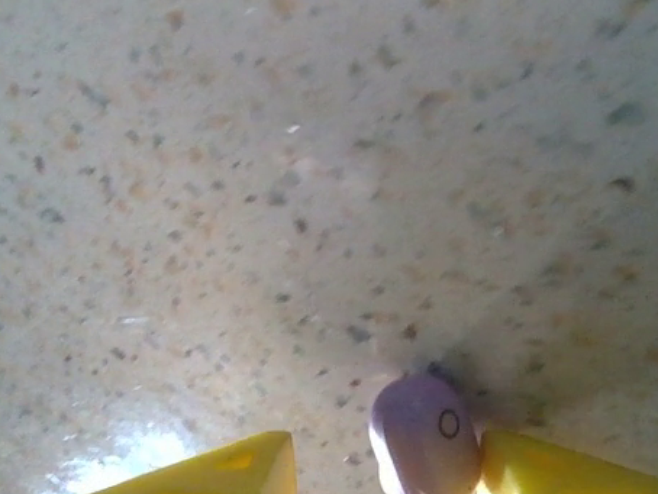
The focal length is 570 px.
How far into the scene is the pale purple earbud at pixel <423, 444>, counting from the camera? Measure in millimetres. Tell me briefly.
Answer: Depth: 84 mm.
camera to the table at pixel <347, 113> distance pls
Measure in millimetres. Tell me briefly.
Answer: Looks like 76 mm.
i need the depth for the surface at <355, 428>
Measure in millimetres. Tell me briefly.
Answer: Estimated at 109 mm.
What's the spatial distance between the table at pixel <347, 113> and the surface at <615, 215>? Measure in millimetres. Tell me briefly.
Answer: About 36 mm.
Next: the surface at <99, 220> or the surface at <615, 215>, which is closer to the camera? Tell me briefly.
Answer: Pretty sure it's the surface at <615, 215>.
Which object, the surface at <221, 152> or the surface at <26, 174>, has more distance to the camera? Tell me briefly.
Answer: The surface at <26, 174> is further away.
